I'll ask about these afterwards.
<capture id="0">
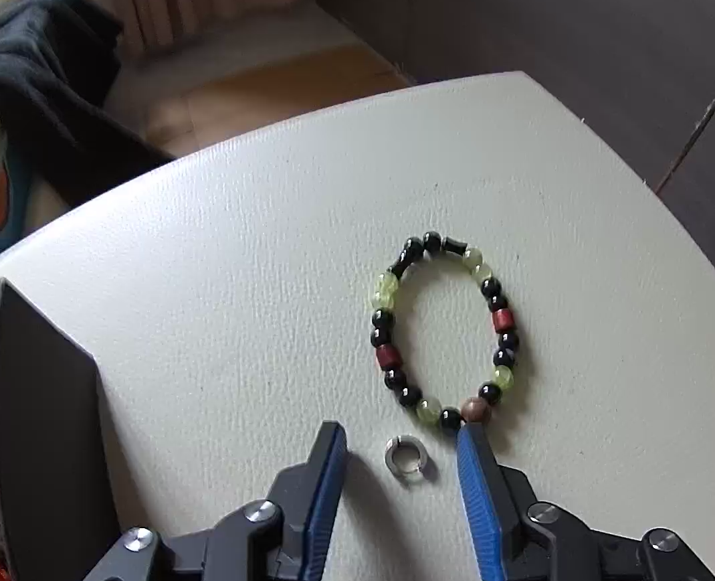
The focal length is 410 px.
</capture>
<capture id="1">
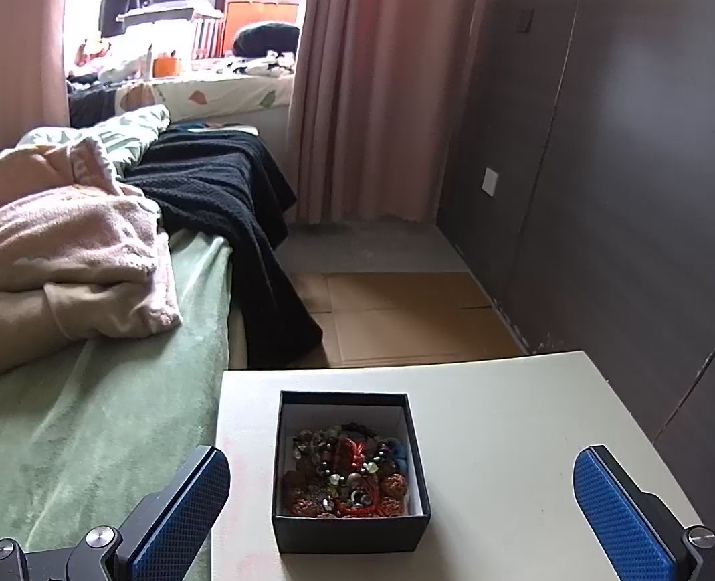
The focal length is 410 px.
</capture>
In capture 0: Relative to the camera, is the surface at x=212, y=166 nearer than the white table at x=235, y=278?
No.
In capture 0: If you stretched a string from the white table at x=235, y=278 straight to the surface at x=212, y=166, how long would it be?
7 centimeters.
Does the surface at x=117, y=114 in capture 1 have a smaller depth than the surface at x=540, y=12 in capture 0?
No.
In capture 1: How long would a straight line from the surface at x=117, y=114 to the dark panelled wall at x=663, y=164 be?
180 centimeters.
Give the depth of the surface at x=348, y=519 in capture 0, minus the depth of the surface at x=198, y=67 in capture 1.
-171 centimeters.
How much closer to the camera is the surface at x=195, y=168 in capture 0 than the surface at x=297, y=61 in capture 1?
113 centimeters.
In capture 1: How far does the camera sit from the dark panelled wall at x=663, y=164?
63 centimeters.
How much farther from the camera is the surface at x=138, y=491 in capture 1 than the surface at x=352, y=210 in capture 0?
11 centimeters.
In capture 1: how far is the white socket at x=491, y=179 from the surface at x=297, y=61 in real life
81 centimeters.
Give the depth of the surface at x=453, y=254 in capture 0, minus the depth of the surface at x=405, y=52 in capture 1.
-122 centimeters.
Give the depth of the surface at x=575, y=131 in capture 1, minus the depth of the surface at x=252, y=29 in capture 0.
-28 centimeters.
